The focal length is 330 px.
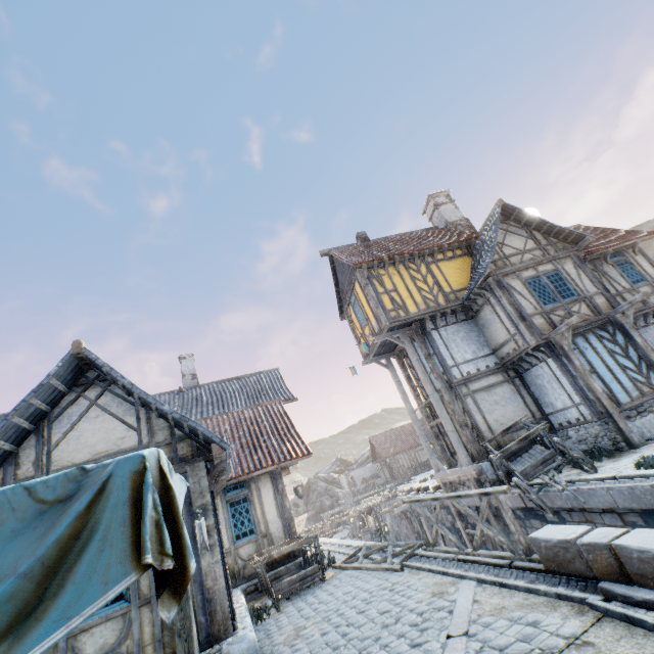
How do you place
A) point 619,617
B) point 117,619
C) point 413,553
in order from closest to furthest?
1. point 619,617
2. point 117,619
3. point 413,553

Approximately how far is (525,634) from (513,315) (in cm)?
1067

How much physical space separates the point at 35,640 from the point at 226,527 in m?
8.93

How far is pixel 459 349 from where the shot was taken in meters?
13.9

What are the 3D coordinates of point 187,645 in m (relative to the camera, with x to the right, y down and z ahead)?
(-2.18, 4.97, 5.10)

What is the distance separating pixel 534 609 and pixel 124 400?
8.06m

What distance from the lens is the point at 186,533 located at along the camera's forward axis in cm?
359

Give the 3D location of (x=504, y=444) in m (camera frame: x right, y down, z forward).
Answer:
(6.60, 4.36, 12.18)

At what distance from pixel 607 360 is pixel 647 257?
23.6 ft

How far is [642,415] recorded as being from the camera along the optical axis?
1070 centimetres

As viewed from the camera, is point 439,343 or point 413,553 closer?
point 413,553

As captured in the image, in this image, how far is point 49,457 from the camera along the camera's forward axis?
6504 mm

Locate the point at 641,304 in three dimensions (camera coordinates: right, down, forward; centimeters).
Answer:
(1328, -97, 1382)

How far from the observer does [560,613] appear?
3.64 m

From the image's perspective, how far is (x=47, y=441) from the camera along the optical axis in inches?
261

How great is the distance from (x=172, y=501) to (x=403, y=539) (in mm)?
22688

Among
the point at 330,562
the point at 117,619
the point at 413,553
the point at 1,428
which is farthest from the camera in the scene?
the point at 330,562

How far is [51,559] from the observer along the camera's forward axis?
2977mm

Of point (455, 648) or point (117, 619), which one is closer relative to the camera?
point (455, 648)

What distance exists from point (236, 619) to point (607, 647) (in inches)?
229

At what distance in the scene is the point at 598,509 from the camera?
7.74 meters

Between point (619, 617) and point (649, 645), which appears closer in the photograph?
point (649, 645)

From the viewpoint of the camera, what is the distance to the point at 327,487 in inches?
2024
